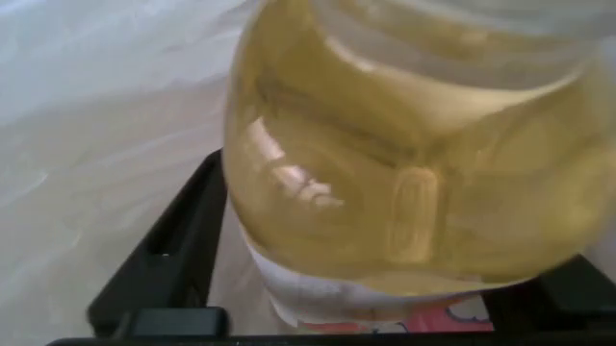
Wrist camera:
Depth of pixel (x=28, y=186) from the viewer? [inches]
5.7
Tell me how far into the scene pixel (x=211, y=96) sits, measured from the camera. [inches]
6.7
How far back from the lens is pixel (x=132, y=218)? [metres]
0.151
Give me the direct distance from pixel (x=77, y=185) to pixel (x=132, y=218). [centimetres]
3.0
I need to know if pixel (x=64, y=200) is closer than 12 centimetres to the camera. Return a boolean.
False
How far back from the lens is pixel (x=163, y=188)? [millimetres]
153
